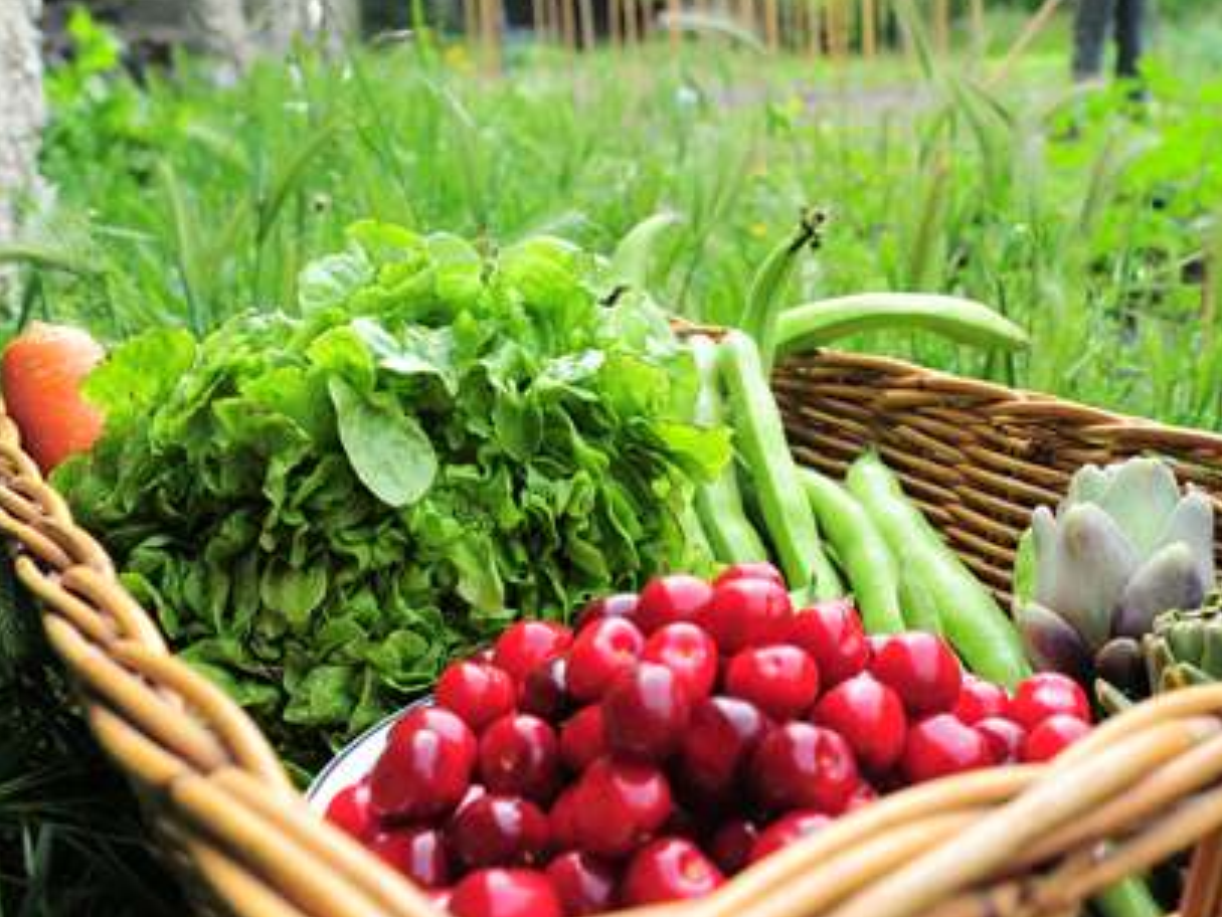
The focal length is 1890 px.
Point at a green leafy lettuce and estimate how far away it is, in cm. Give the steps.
Location: (393, 472)
Endpoints: (122, 556), (689, 375)
Apparent size = √((689 − 122)² + (556 − 375)²) = 595 px
Actual size ≈ 20.4 cm
Distance = focal length × actual size / apparent size = 1890 × 20.4 / 595 = 64.8 cm
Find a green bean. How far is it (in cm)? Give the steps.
Location: (773, 469)
Endpoints: (728, 333), (816, 598)
Apparent size = √((816 − 728)² + (598 − 333)²) = 279 px
Actual size ≈ 11.4 cm
Distance = focal length × actual size / apparent size = 1890 × 11.4 / 279 = 77.2 cm
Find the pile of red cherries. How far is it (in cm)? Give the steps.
Location: (674, 746)
Endpoints: (330, 818), (1066, 680)
Apparent size = √((1066 − 330)² + (818 − 680)²) = 749 px
Actual size ≈ 20.8 cm
Distance = focal length × actual size / apparent size = 1890 × 20.8 / 749 = 52.5 cm
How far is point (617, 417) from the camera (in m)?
0.685
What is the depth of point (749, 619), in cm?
54.4
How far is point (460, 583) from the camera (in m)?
0.645
